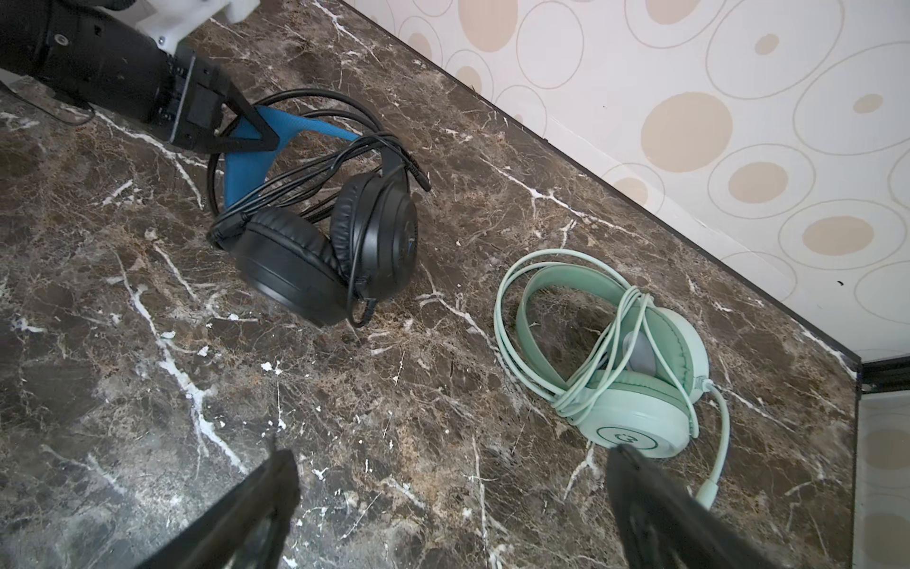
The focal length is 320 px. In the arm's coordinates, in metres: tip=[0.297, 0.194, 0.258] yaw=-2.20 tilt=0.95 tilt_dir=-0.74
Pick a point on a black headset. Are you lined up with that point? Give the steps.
Black headset: at (311, 271)
Where the gripper would land if lowered vertically: (413, 458)
Offset right in the image: about -0.085 m
Offset up in the image: about 0.113 m
Image right, in the arm's axes = (cos(yaw), sin(yaw)) = (cos(-2.20), sin(-2.20)) = (-0.589, -0.808)
Image up, in the arm's axes = (-sin(yaw), cos(yaw)) = (0.808, -0.589)
Move = offset right * image right + offset up * image up = -0.085 * (-0.589, -0.808) + 0.113 * (0.808, -0.589) = (0.141, 0.002) m
Goal = tip + move = (0.297, 0.194) + (0.141, 0.002) = (0.438, 0.196) m
Length of the move = sqrt(0.141^2 + 0.002^2) = 0.141 m
Lined up (within 0.02 m)? 0.141 >= 0.02, so no
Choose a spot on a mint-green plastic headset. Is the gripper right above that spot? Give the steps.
Mint-green plastic headset: at (627, 398)
Where the gripper would land if lowered vertically: (413, 458)
Offset right in the image: about 0.179 m
Offset up in the image: about 0.043 m
Image right, in the arm's axes = (cos(yaw), sin(yaw)) = (cos(-2.20), sin(-2.20)) = (-0.589, -0.808)
Image up, in the arm's axes = (-sin(yaw), cos(yaw)) = (0.808, -0.589)
Move = offset right * image right + offset up * image up = 0.179 * (-0.589, -0.808) + 0.043 * (0.808, -0.589) = (-0.071, -0.170) m
Goal = tip + move = (0.297, 0.194) + (-0.071, -0.170) = (0.226, 0.024) m
Length of the move = sqrt((-0.071)^2 + (-0.170)^2) = 0.184 m
Lined up (within 0.02 m)? 0.184 >= 0.02, so no
